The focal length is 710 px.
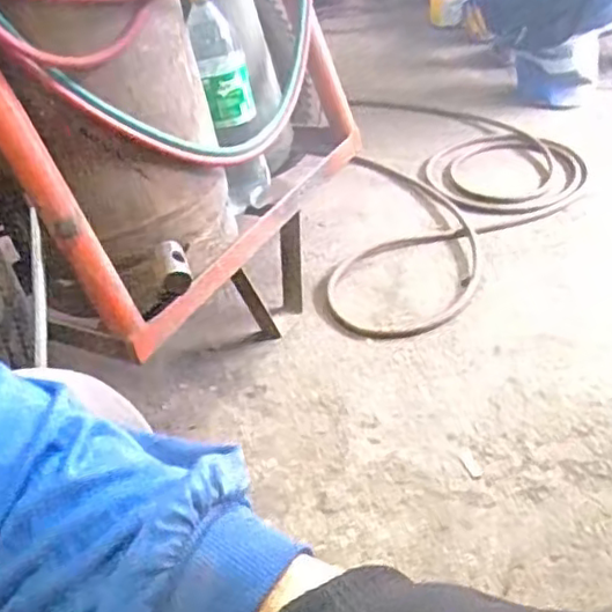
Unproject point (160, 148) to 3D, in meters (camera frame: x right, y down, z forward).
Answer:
(-0.174, -0.188, 0.845)

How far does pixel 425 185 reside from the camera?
1.53 meters

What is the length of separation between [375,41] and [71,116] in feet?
6.06

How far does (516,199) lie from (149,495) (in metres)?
1.31

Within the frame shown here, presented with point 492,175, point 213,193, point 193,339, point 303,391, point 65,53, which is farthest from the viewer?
point 492,175

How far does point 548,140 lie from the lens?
5.283 ft

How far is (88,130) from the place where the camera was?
0.81m

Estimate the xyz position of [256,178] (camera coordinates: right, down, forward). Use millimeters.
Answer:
(-81, -207, 1155)

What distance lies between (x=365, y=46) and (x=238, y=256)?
1.62 meters

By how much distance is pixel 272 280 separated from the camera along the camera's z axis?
1.32 meters

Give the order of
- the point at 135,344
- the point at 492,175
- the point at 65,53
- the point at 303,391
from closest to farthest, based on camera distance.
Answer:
the point at 65,53, the point at 135,344, the point at 303,391, the point at 492,175

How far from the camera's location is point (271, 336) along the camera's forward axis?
1.16 meters

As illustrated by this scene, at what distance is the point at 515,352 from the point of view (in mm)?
1097

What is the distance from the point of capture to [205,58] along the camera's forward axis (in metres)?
1.06

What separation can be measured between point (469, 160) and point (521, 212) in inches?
9.64

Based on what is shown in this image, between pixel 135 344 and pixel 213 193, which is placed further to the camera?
pixel 213 193

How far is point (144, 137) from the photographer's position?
831mm

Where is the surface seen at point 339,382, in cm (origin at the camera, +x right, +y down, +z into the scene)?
(5.1, 11.5, 107.7)

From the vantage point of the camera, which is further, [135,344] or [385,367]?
[385,367]

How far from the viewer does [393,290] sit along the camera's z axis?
4.119 ft

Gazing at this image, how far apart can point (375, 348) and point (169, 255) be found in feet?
1.30

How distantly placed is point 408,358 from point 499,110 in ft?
3.05

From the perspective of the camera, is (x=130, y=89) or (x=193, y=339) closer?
(x=130, y=89)
